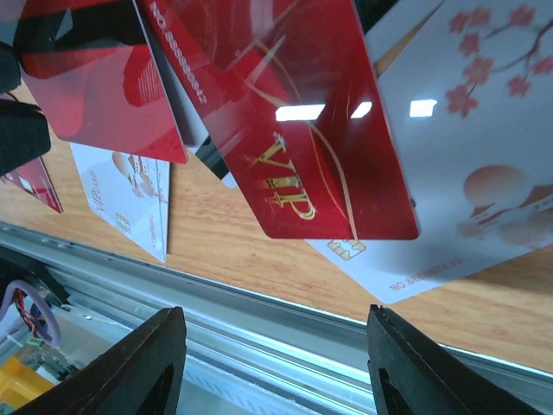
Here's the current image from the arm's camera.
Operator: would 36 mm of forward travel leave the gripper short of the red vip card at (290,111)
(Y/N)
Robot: N
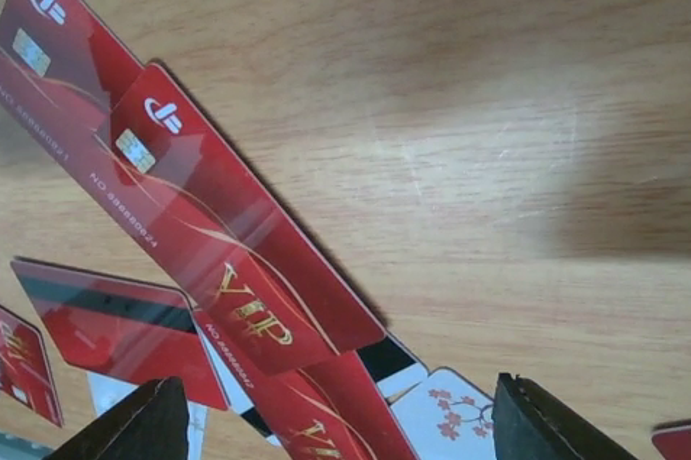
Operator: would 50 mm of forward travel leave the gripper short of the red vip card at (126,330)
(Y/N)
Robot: Y
